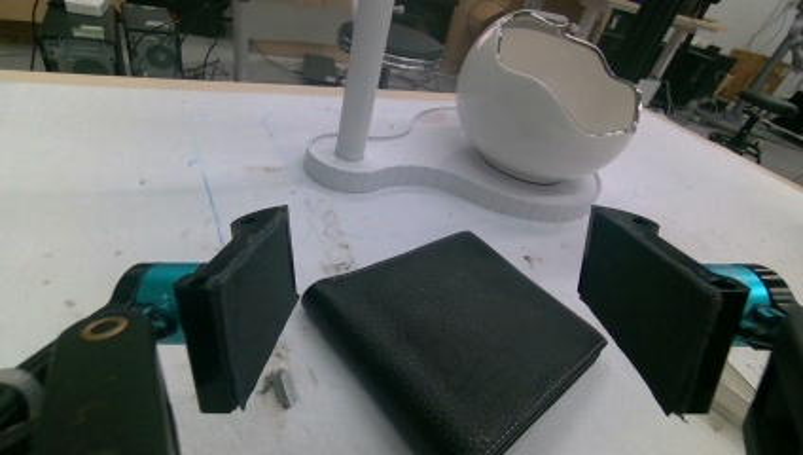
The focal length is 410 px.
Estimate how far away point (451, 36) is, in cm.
277.0
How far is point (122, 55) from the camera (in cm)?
124.4
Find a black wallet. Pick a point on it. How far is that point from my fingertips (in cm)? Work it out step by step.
Where the fingertips would meet: pixel (436, 254), depth ≈ 11.4 cm
Black wallet: pixel (464, 345), depth ≈ 17.2 cm
Forward = object depth − fingertip depth = 17.2 − 11.4 = 5.8 cm
Right of the fingertips ≈ 1.7 cm
Down from the fingertips ≈ 4.2 cm
Distance = √(forward² + right² + down²) = √(5.8² + 1.7² + 4.2²) = 7.4 cm
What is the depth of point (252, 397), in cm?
15.0
